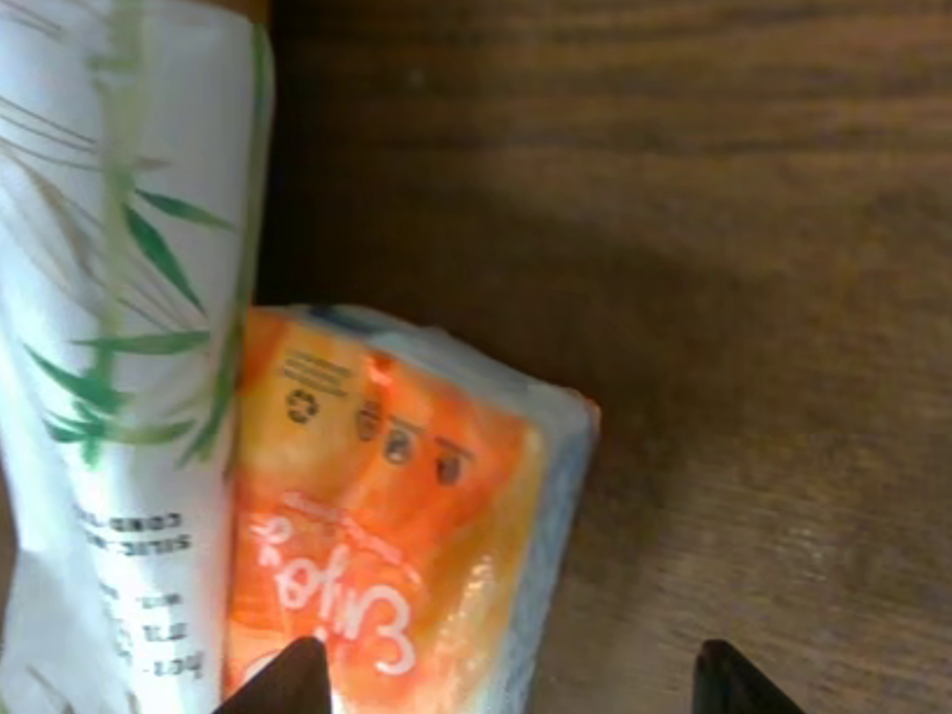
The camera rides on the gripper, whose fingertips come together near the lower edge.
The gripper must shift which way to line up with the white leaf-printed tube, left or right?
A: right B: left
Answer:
B
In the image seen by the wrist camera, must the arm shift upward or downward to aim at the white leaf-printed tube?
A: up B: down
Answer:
A
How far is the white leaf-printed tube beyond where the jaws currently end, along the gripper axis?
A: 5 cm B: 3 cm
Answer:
B
